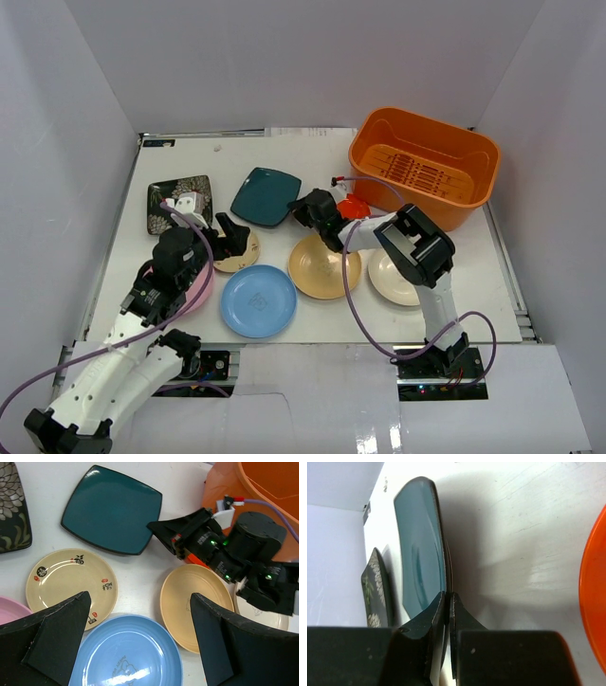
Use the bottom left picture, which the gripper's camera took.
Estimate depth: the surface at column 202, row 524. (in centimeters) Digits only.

33.2

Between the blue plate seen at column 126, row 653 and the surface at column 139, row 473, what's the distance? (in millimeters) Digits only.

450

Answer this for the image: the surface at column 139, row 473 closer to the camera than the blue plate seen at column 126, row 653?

No.

